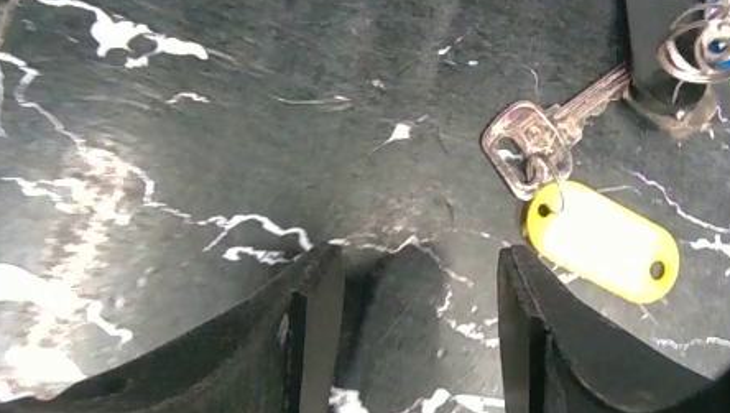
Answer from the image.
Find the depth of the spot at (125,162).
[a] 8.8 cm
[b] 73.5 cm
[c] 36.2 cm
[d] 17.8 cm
[d] 17.8 cm
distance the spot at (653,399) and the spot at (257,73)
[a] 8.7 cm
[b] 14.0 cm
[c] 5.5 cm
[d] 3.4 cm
[b] 14.0 cm
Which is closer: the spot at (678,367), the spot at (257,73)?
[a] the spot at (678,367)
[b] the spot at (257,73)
[a] the spot at (678,367)
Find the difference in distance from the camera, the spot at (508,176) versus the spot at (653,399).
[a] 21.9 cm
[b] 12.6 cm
[b] 12.6 cm
